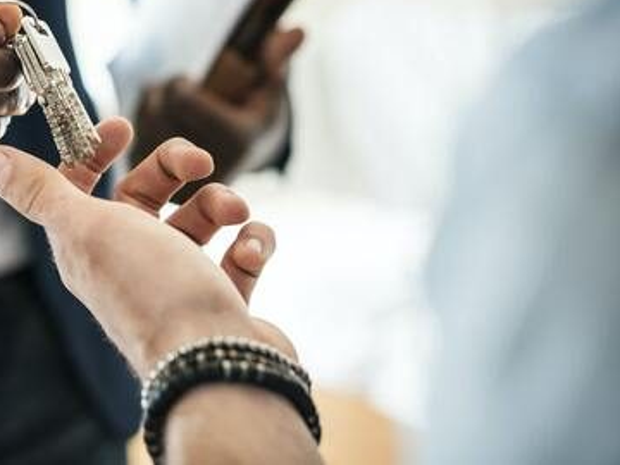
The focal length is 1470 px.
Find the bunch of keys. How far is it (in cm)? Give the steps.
Pixel: (54, 88)
Opposite edges: (16, 0), (85, 161)
Span in pixels = sqrt((85 - 16)^2 + (161 - 0)^2) = 175 px
True span: about 8.5 cm
Depth = focal length * true span / span in pixels = 1470 * 8.5 / 175 = 71.4 cm
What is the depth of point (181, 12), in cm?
100.8
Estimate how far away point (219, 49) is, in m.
0.969
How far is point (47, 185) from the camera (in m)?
0.746
